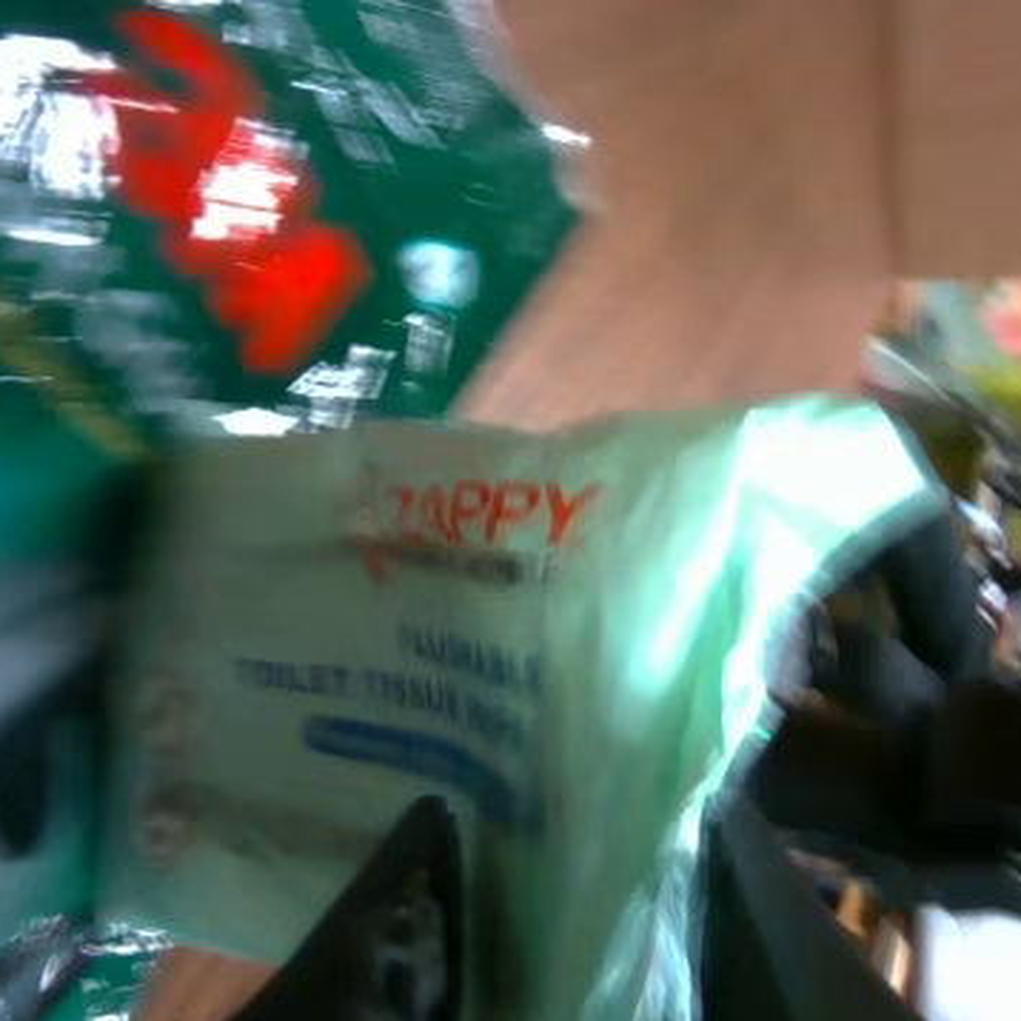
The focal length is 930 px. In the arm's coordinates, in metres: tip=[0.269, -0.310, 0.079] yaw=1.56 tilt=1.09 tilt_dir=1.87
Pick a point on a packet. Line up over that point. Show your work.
Packet: at (466, 611)
Spot straight below the gripper: (313, 762)
Error right in the picture ≈ 0.001 m
Error up in the picture ≈ 0.022 m
Picture right, in the arm's axes = (cos(yaw), sin(yaw)) = (cos(1.56), sin(1.56)) = (0.011, 1.000)
Picture up, in the arm's axes = (-sin(yaw), cos(yaw)) = (-1.000, 0.011)
Move = error right * picture right + error up * picture up = 0.001 * (0.011, 1.000) + 0.022 * (-1.000, 0.011) = (-0.022, 0.001) m
Target = tip + move = (0.269, -0.310) + (-0.022, 0.001) = (0.247, -0.309) m
Distance to move = sqrt((-0.022)^2 + 0.001^2) = 0.022 m
Lined up already (within 0.02 m)? 0.022 >= 0.02, so no
